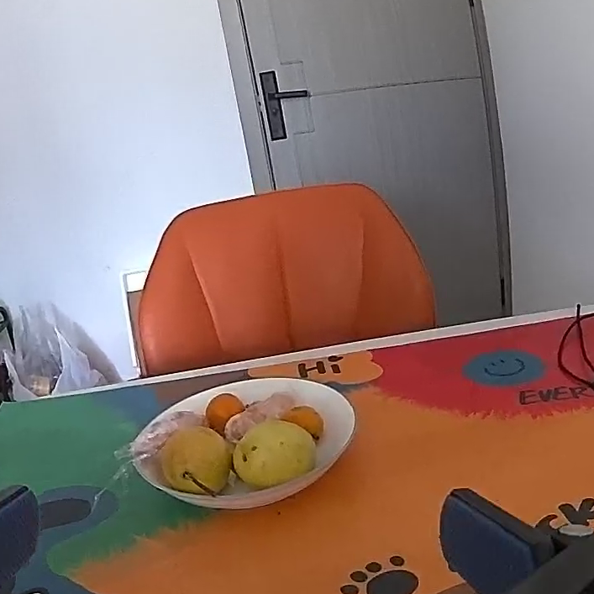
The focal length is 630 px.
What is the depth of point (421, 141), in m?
2.011
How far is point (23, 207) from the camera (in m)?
2.129
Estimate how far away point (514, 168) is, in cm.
189.3
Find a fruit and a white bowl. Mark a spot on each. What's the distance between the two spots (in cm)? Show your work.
Fruit: pixel (276, 453), depth ≈ 48.6 cm
White bowl: pixel (333, 407), depth ≈ 58.4 cm
Gap in the image plane ≈ 6.4 cm
Depth gap = 58.4 - 48.6 = 9.8 cm
Total distance = √(gap in the image plane² + depth gap²) = √(6.4² + 9.8²) = 11.7 cm
